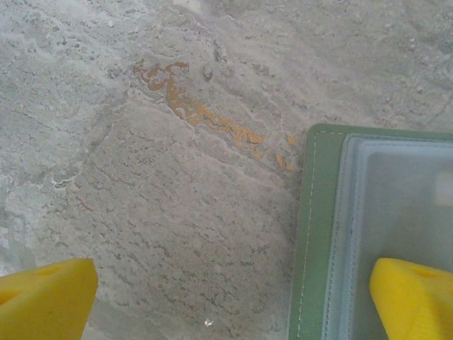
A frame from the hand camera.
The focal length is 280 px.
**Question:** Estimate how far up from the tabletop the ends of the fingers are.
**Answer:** The drop is 1.9 cm.

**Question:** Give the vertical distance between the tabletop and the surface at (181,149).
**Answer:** Its height is 0.0 cm.

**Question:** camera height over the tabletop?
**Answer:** It's 11.3 cm up.

